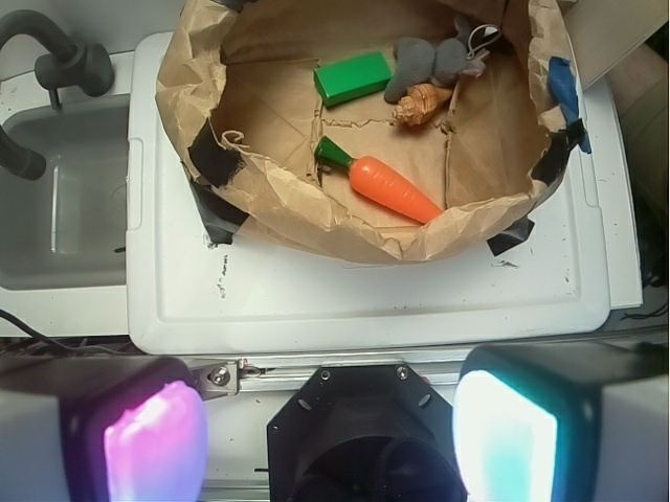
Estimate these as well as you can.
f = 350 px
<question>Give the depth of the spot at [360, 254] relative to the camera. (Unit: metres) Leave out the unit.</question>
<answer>0.176</answer>
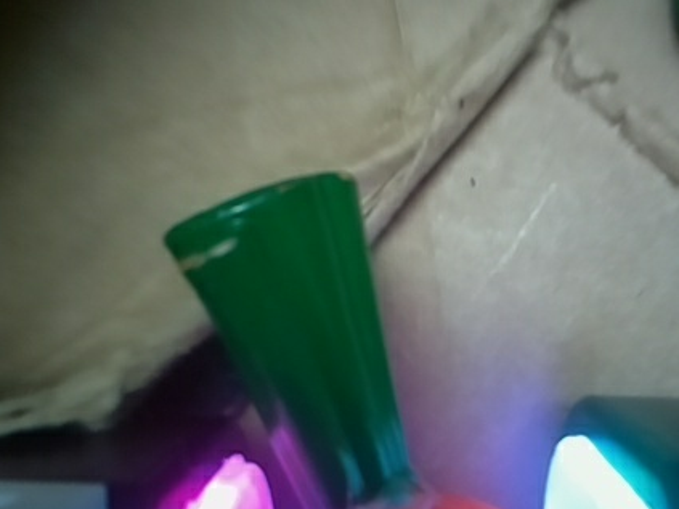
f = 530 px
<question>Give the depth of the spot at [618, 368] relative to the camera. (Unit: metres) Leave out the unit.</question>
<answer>0.064</answer>
